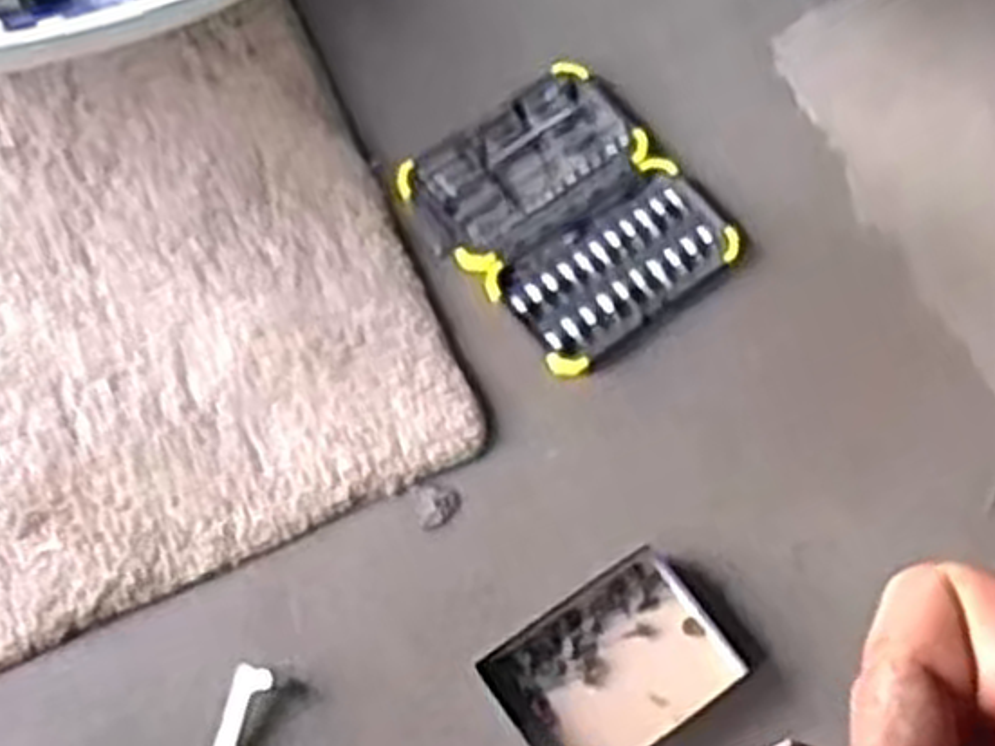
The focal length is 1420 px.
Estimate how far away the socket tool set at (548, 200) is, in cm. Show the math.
Edge pixels: (483, 117), (658, 325)
Physical size ≈ 31.1 cm
Apparent size = sqrt((658 - 483)^2 + (325 - 117)^2) = 272 px
Depth = focal length * physical size / apparent size = 1420 * 31.1 / 272 = 162.4 cm
